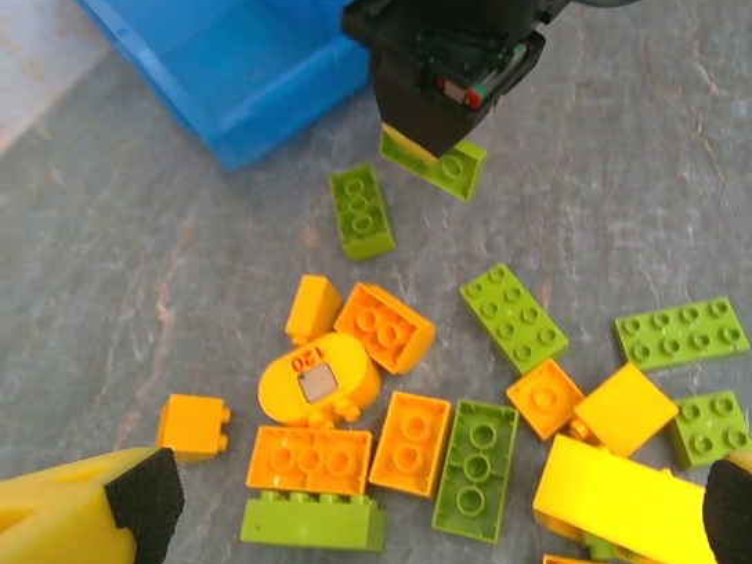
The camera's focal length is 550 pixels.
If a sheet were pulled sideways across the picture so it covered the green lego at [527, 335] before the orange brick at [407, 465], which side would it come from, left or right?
Right.
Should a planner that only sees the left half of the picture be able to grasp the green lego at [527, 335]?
No.
